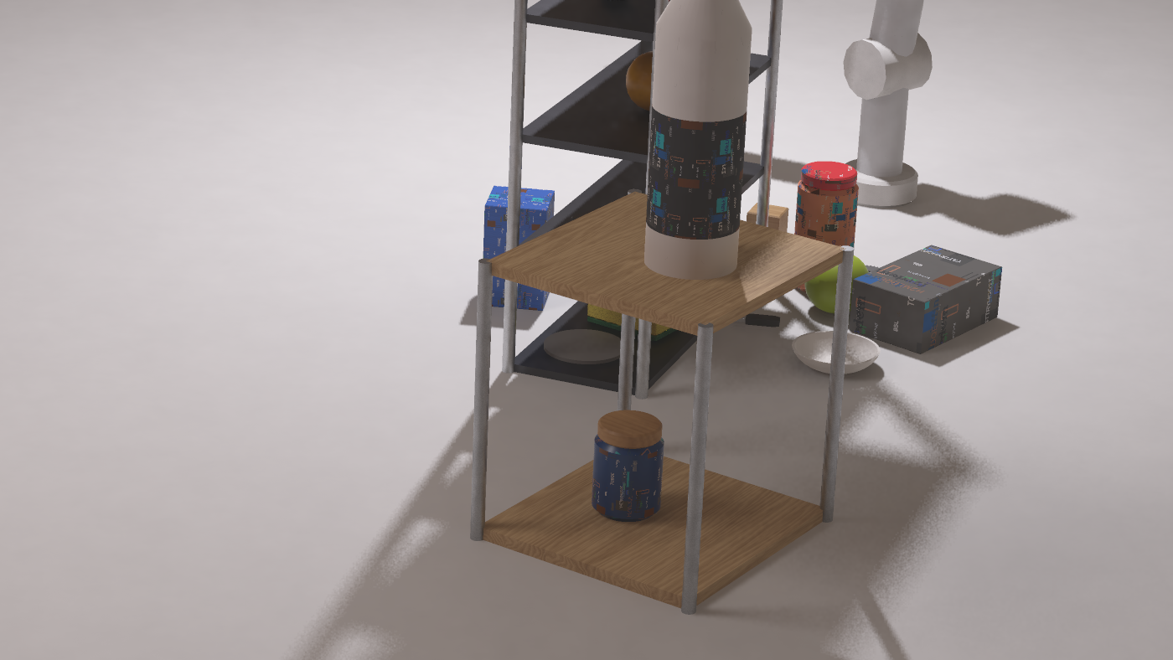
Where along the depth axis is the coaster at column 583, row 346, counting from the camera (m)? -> 3.51
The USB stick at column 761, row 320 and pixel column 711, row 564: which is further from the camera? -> USB stick at column 761, row 320
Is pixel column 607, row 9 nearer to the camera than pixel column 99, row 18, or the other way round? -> pixel column 607, row 9
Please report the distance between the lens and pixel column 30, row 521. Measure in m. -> 3.08
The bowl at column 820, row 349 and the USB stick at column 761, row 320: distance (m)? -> 0.10
